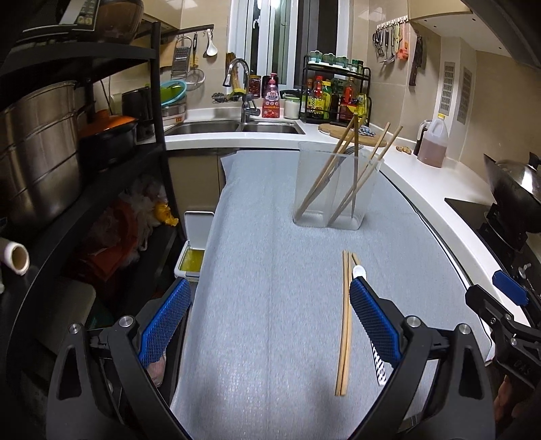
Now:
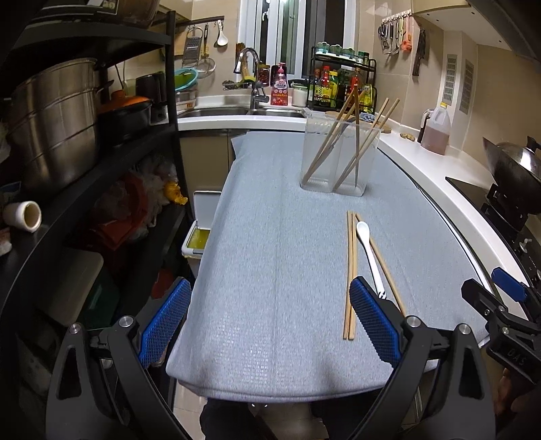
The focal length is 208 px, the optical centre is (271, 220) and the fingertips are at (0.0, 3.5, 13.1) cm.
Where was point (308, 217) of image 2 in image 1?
[302, 261]
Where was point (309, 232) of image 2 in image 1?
[302, 280]
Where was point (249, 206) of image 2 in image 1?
[239, 250]
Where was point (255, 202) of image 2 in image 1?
[246, 245]
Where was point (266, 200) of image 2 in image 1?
[257, 241]
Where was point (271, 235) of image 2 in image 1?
[262, 287]
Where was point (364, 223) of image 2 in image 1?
[361, 267]
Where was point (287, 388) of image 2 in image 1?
[282, 422]
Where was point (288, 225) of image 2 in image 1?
[280, 273]
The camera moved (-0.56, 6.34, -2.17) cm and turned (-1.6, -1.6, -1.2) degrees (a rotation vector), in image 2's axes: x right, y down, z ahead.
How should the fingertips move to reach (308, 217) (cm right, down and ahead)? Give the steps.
Match in image 1: (302, 261)
Lens distortion: small
With the camera's turn undone = (302, 261) rotated by (1.6, 1.6, 1.2) degrees = (307, 256)
Shift in y = 256 − 217 = 39 px
Pixels from centre = 256 − 220 = 36 px
Depth = (focal length × move down − pixels from centre × move ahead) / shift = (208 × 6.34 − 36 × (-2.17)) / 39 = (1318.72 − (-78.12)) / 39 = 1396.84 / 39 = 35.8 cm
Right of the camera = (x − centre x) × depth / focal length = (308 − 271) × 35.8 / 208 = 6.4 cm
Down from the camera = (y − centre y) × depth / focal length = (217 − 220) × 35.8 / 208 = -0.5 cm
Offset = (right, down, depth) − fingertips = (6.4, -0.5, 35.8) − (0.0, 3.5, 13.1) = (6.4, -4.0, 22.7) cm
Would the fingertips close on that exact spot? no
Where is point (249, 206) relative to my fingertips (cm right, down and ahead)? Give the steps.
Match in image 1: (239, 250)
Lens distortion: small
With the camera's turn undone = (239, 250) rotated by (1.6, 1.6, 1.2) degrees = (244, 243)
Shift in y = 243 − 206 = 37 px
Pixels from centre = 243 − 220 = 23 px
Depth = (focal length × move down − pixels from centre × move ahead) / shift = (208 × 6.34 − 23 × (-2.17)) / 37 = (1318.72 − (-49.91)) / 37 = 1368.63 / 37 = 37.0 cm
Right of the camera = (x − centre x) × depth / focal length = (249 − 271) × 37.0 / 208 = -3.9 cm
Down from the camera = (y − centre y) × depth / focal length = (206 − 220) × 37.0 / 208 = -2.5 cm
Offset = (right, down, depth) − fingertips = (-3.9, -2.5, 37.0) − (0.0, 3.5, 13.1) = (-3.9, -6.0, 23.9) cm
Would the fingertips close on that exact spot? no
